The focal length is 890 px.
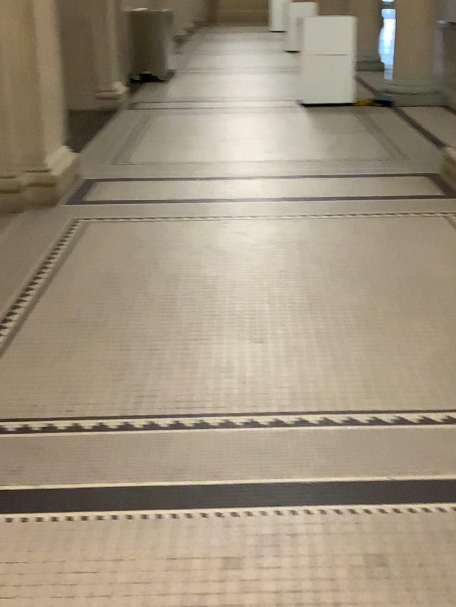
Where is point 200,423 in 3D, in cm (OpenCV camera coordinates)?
(-9, 39, 293)

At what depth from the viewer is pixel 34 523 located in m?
2.44

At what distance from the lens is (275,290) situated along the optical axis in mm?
4105

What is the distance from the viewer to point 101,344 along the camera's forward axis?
3.58 meters

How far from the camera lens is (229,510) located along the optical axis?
2464mm

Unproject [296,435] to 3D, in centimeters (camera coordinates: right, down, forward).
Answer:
(21, 41, 283)

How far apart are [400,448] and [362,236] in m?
2.25

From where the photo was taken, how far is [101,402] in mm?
3090

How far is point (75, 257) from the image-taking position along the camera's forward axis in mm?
4643

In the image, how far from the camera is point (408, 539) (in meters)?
2.31

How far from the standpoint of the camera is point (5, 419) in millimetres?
2986

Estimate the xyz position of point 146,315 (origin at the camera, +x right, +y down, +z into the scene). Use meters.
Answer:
(-0.35, 0.05, 3.86)

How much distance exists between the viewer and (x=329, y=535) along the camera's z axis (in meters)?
2.34
